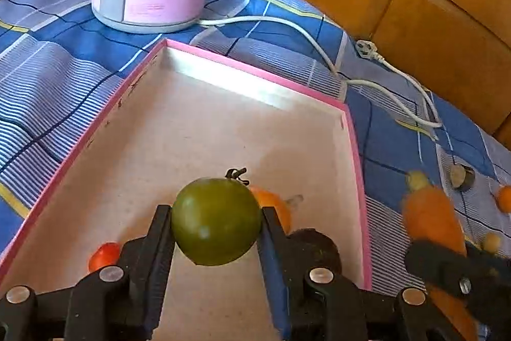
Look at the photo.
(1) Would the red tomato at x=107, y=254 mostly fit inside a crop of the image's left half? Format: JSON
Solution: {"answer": "yes"}
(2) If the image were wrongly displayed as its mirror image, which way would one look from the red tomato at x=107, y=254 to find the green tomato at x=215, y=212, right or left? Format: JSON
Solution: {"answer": "left"}
